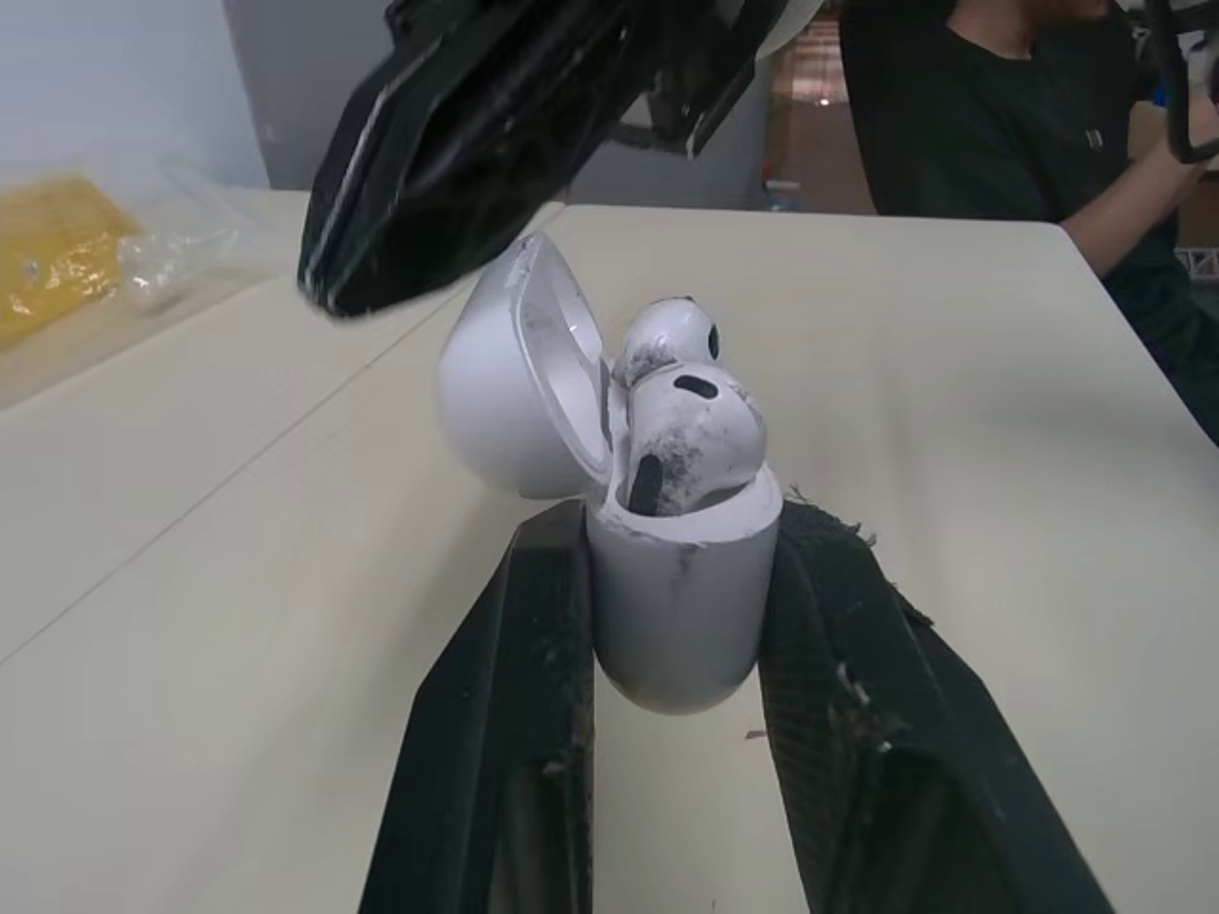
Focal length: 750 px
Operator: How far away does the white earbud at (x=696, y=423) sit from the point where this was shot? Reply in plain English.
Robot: Measured from the camera, the white earbud at (x=696, y=423) is 3.0 in away.
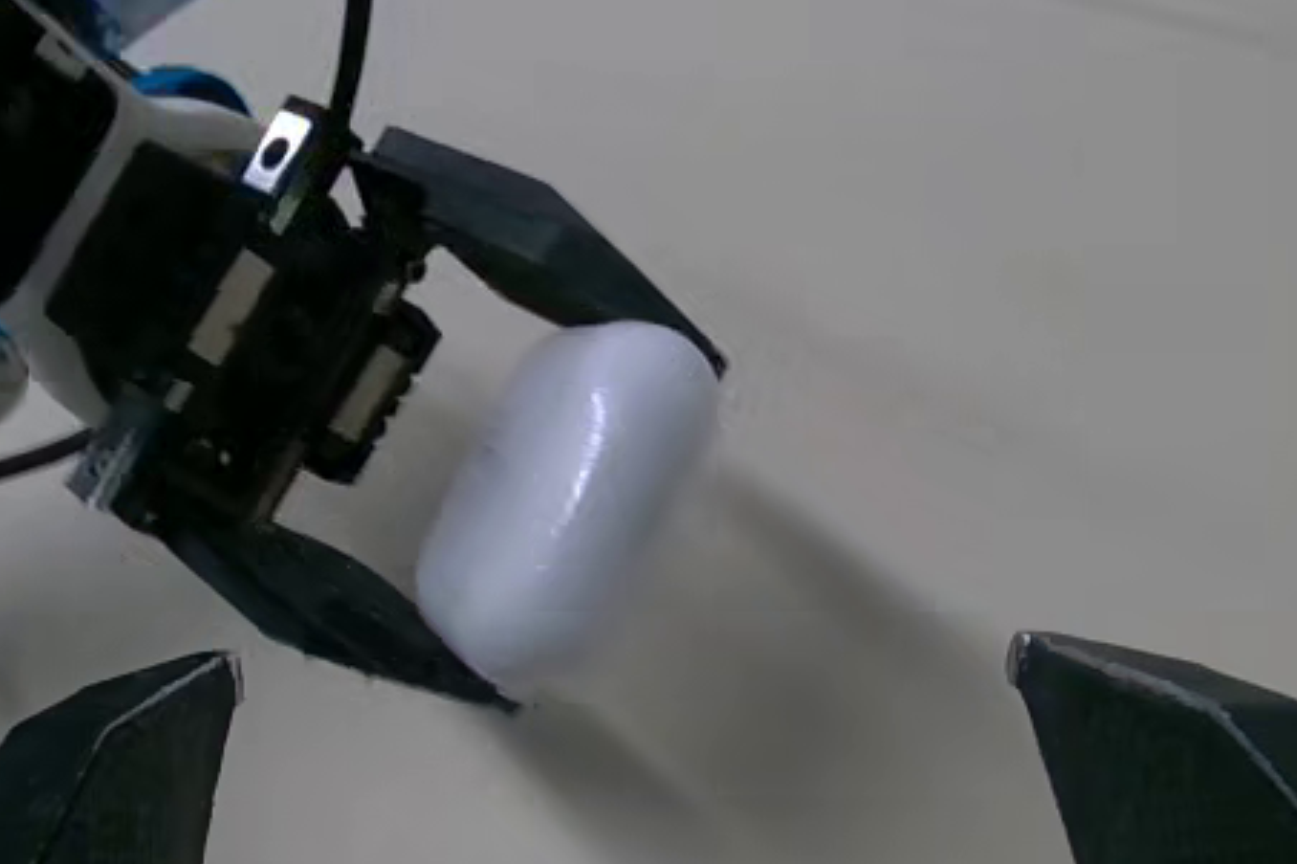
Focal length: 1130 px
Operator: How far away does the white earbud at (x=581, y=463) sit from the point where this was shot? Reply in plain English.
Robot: Measured from the camera, the white earbud at (x=581, y=463) is 5.8 in away.
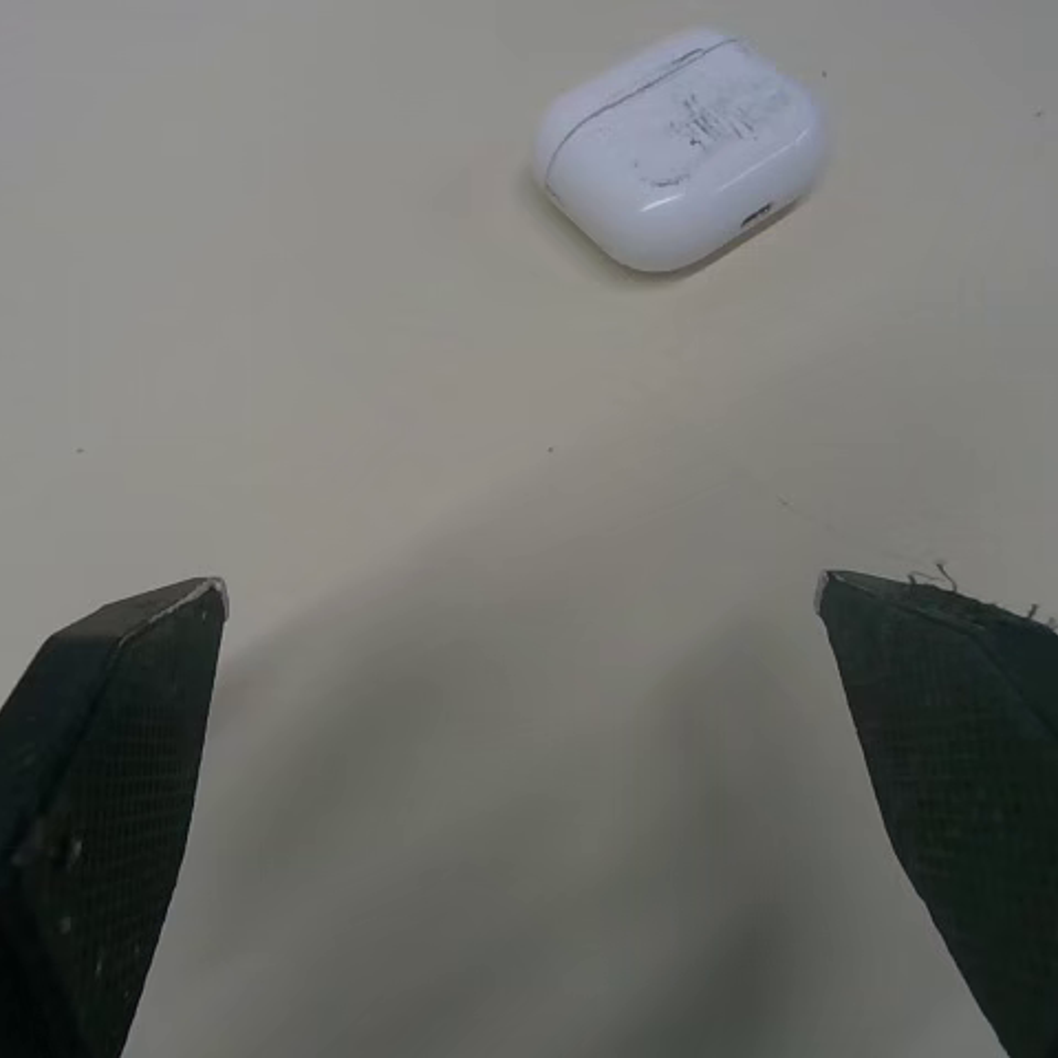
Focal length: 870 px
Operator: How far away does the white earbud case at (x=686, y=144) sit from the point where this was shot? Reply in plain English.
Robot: Measured from the camera, the white earbud case at (x=686, y=144) is 5.8 in away.
